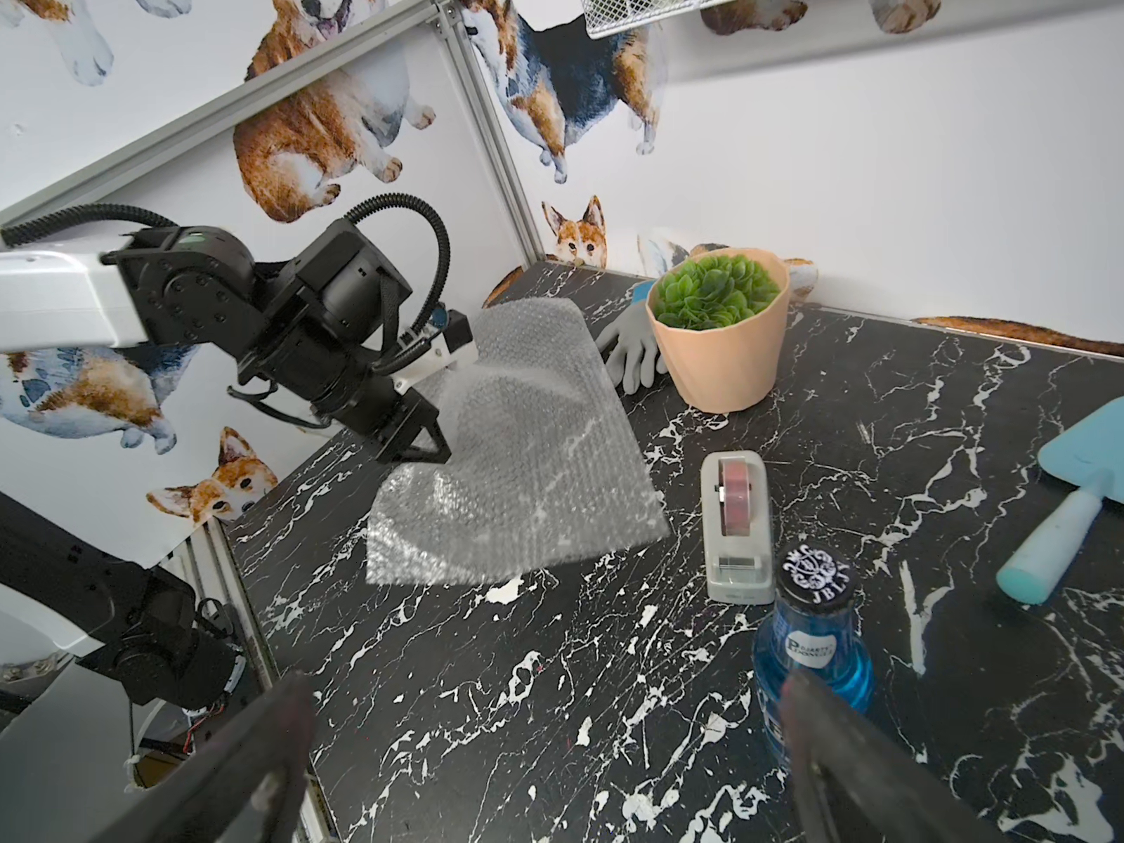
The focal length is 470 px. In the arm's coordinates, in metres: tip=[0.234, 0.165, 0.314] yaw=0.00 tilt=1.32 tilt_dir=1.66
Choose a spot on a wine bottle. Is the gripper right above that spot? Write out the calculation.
Wine bottle: pixel (808, 643)
Spot straight below the gripper: below the image
Error right in the image ≈ 0.071 m
Error up in the image ≈ 0.055 m
Image right, in the arm's axes = (cos(yaw), sin(yaw)) = (cos(0.00), sin(0.00)) = (1.000, 0.000)
Image up, in the arm's axes = (-sin(yaw), cos(yaw)) = (0.000, 1.000)
Move = error right * image right + error up * image up = 0.071 * (1.000, 0.000) + 0.055 * (0.000, 1.000) = (0.071, 0.055) m
Goal = tip + move = (0.234, 0.165) + (0.071, 0.055) = (0.305, 0.220) m
Distance to move = sqrt(0.071^2 + 0.055^2) = 0.090 m
Lined up (within 0.02 m)? 0.090 >= 0.02, so no
